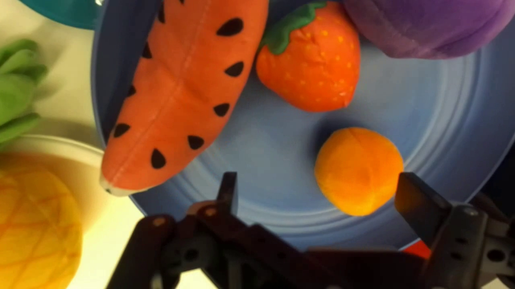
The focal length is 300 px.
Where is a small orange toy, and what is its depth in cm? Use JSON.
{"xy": [358, 165], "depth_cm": 17.4}
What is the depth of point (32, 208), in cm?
16.0
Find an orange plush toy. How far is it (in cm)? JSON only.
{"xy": [206, 33], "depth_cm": 12.4}
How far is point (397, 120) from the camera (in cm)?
21.0
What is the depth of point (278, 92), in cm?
16.4
